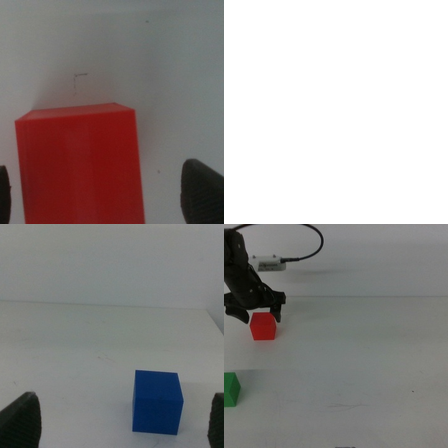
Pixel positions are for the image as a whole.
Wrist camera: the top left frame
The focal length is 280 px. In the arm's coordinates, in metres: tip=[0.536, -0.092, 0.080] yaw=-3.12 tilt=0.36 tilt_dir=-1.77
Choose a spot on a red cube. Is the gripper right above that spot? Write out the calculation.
Red cube: pixel (78, 163)
Spot straight below the gripper: (100, 181)
Error right in the image ≈ -0.010 m
Error up in the image ≈ 0.009 m
Image right, in the arm's axes = (cos(yaw), sin(yaw)) = (cos(-3.12), sin(-3.12)) = (-1.000, -0.022)
Image up, in the arm's axes = (-sin(yaw), cos(yaw)) = (0.022, -1.000)
Move = error right × image right + error up × image up = -0.010 × (-1.000, -0.022) + 0.009 × (0.022, -1.000) = (0.010, -0.009) m
New position = tip + move = (0.536, -0.092) + (0.010, -0.009) = (0.546, -0.101) m
Length of the move = √(0.010² + (-0.009)²) = 0.013 m
Lined up (within 0.02 m)? 0.013 < 0.02, so yes
